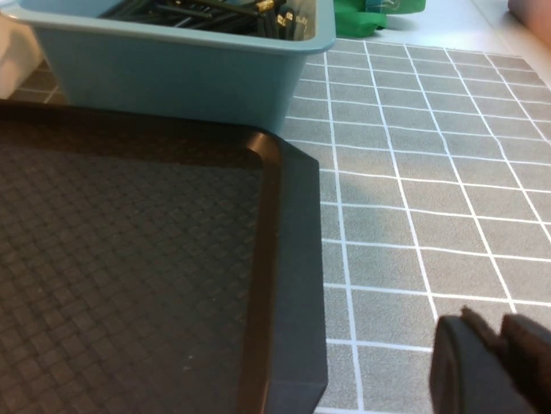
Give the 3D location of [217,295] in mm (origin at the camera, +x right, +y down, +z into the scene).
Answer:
(-34, 53, 310)

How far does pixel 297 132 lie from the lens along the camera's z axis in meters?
0.48

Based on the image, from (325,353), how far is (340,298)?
8.2 cm

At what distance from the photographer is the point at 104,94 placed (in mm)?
427

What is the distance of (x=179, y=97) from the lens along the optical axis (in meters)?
0.42

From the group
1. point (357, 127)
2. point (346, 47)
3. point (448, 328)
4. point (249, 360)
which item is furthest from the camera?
point (346, 47)

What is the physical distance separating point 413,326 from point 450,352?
226mm

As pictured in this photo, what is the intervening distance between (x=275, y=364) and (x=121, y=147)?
25.1 centimetres

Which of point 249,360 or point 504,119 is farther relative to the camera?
point 504,119

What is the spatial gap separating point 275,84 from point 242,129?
0.05m

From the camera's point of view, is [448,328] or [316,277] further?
[316,277]

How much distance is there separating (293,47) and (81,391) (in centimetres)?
25.5

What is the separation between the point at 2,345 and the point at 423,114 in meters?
0.42

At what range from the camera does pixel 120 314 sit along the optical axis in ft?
0.96

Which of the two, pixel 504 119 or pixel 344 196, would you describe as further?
pixel 504 119

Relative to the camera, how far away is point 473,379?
8.5 centimetres

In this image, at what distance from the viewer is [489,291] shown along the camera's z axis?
0.34 metres

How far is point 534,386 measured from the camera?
0.277ft

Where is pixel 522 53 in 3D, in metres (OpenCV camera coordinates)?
(0.331, -0.206, 0.696)

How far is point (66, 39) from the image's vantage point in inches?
15.04

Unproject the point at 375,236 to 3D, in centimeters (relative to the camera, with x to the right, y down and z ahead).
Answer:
(7.3, 2.1, 37.6)

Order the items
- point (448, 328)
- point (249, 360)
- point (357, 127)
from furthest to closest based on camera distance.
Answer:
point (357, 127)
point (249, 360)
point (448, 328)

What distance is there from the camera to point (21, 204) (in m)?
0.36
